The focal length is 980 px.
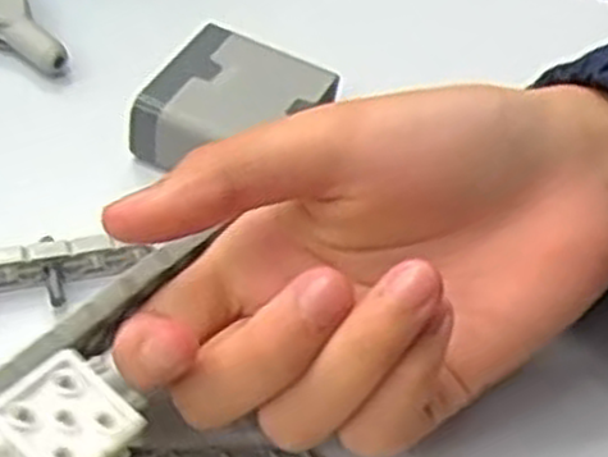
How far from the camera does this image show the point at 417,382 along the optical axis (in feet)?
0.721

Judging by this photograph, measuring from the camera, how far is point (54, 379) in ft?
0.723

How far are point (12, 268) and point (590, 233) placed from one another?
0.156 metres

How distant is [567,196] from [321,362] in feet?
0.255

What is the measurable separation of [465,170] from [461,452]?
7.6 cm

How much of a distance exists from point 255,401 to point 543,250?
8.0 centimetres

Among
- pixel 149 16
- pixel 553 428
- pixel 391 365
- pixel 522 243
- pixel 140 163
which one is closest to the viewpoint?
pixel 391 365

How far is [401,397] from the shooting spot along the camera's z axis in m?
0.219

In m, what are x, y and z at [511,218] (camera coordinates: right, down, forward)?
(0.050, -0.002, 0.244)

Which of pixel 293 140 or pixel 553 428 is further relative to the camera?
pixel 553 428

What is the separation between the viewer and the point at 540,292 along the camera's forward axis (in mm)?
245

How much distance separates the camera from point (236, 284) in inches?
9.87

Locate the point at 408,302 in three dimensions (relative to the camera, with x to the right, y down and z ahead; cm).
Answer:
(2.2, 1.6, 21.4)

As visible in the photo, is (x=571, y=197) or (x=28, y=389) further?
(x=571, y=197)

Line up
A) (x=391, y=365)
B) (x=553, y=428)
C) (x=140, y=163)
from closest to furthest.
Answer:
(x=391, y=365)
(x=553, y=428)
(x=140, y=163)

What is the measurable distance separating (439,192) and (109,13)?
10.41 inches

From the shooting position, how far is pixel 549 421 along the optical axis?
27.2 centimetres

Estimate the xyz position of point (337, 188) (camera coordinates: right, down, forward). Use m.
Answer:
(0.008, -0.010, 0.238)

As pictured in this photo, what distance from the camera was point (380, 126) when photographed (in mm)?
236

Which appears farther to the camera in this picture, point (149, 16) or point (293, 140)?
point (149, 16)

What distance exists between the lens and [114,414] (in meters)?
0.220

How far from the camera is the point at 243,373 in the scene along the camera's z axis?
0.216 meters

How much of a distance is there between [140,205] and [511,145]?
0.090 metres
